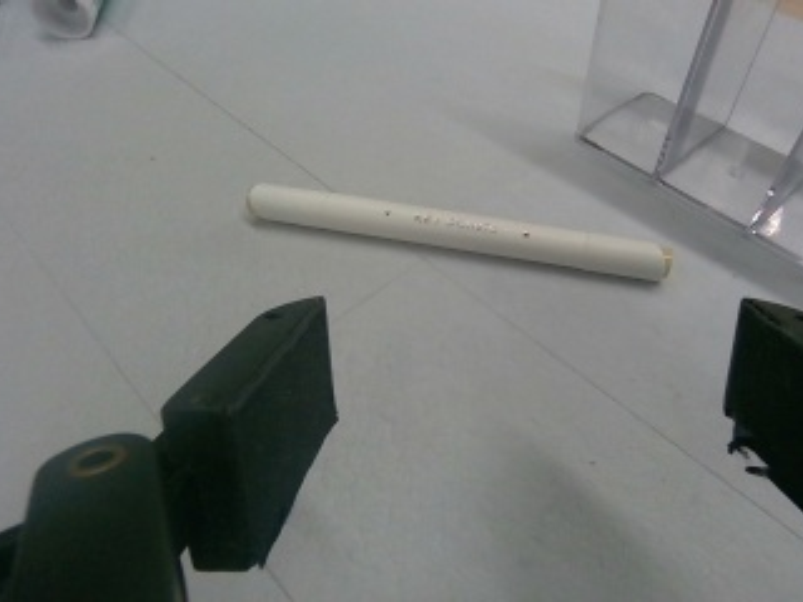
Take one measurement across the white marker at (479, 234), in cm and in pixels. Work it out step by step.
Real span ≈ 14.5 cm
Edge pixels: (246, 198), (670, 265)
Apparent span = √((670 - 246)² + (265 - 198)²) = 429 px
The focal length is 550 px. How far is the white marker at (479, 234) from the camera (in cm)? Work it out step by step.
Depth = focal length · real span / apparent span = 550 · 14.5 / 429 = 18.6 cm
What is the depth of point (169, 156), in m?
0.220
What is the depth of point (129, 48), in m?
0.275
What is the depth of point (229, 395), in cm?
6.6
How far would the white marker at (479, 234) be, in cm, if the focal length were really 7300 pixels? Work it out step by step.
Depth = focal length · real span / apparent span = 7300 · 14.5 / 429 = 246.7 cm
